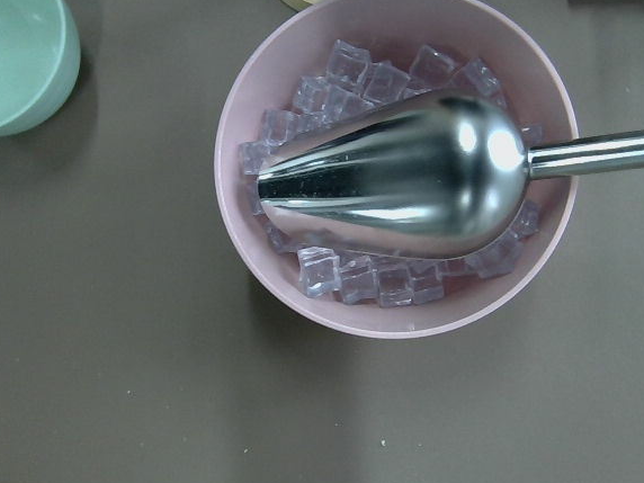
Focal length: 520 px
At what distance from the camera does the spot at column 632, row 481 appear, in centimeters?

34.0

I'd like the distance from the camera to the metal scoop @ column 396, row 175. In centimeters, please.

27.8

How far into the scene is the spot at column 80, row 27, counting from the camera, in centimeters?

42.3

